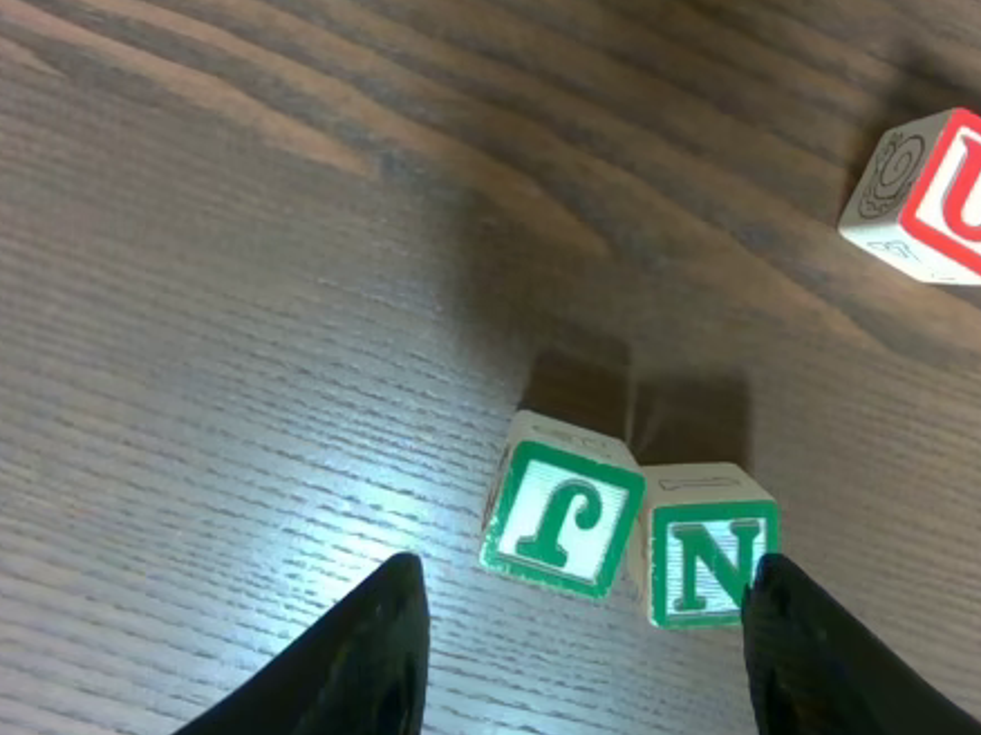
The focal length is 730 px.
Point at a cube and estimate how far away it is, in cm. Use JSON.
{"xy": [567, 487], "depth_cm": 15.7}
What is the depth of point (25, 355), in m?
0.171
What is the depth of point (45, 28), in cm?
16.5
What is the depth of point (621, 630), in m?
0.194
